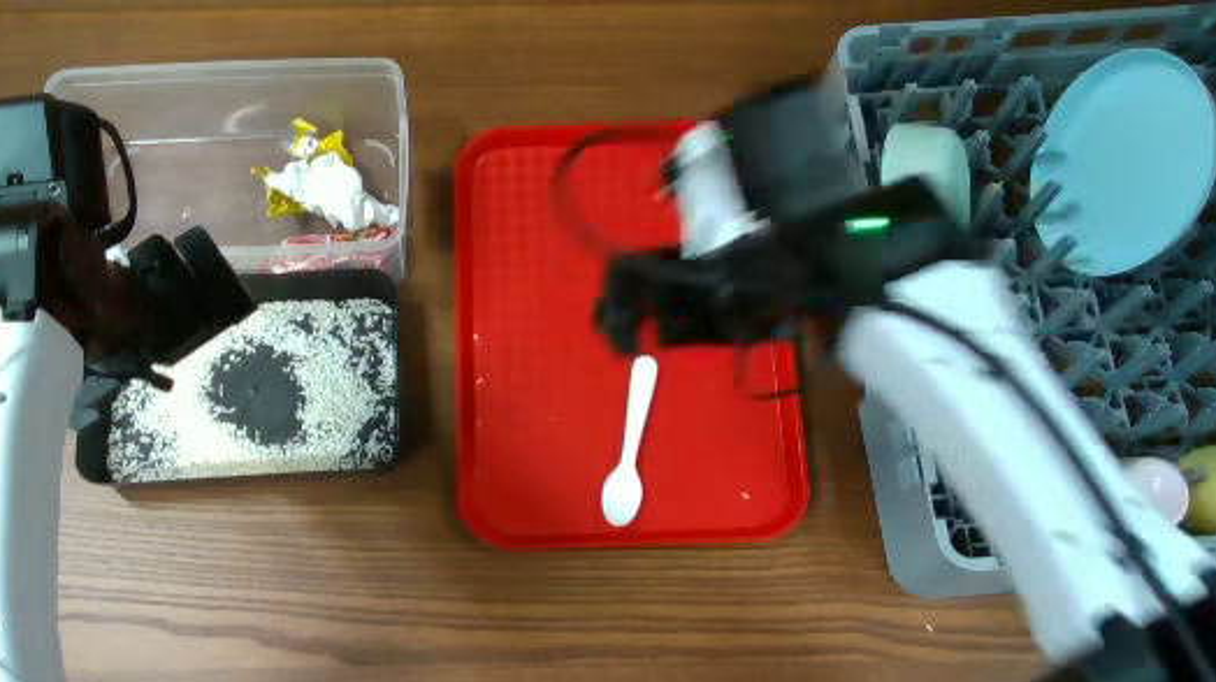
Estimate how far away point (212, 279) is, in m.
0.67
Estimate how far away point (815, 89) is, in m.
0.55
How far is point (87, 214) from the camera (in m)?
0.56
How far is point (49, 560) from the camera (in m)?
0.45
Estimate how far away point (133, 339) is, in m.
0.61
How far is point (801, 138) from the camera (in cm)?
55.1
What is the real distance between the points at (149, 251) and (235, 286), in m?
0.06
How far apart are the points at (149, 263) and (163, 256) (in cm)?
0.9
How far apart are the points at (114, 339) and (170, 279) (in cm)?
7.8
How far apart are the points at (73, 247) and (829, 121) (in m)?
0.38
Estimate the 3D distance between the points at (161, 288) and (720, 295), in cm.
34.2
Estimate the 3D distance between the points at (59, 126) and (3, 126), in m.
0.03
